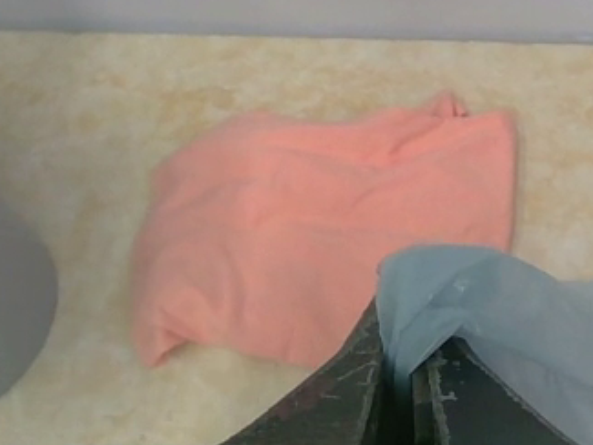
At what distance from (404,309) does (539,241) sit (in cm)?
54.6

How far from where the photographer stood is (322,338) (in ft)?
2.09

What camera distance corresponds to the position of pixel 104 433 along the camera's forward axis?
26.01 inches

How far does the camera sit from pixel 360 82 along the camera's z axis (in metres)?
0.77

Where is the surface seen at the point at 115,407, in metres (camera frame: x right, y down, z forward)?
(-0.140, 0.147, 0.668)

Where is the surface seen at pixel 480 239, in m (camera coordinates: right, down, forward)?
(0.151, 0.014, 0.632)

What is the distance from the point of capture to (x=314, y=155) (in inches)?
27.69

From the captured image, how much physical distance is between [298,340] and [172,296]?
0.351 ft

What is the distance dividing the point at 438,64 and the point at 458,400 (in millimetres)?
697

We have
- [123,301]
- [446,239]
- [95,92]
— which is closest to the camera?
[446,239]

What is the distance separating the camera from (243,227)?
69.9cm

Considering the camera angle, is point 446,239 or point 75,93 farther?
point 75,93

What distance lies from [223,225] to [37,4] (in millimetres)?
360

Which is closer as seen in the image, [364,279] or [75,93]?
[364,279]

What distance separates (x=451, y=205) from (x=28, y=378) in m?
0.38

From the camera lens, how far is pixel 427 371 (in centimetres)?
10.0

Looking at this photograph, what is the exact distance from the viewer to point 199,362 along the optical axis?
669 millimetres

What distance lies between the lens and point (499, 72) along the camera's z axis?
731mm

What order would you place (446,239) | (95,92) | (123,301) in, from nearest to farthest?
1. (446,239)
2. (123,301)
3. (95,92)

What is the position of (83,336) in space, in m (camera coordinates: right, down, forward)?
(-0.175, 0.095, 0.708)

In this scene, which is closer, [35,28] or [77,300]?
[77,300]

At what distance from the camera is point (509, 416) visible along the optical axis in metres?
0.08

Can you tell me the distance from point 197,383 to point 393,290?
0.55 meters
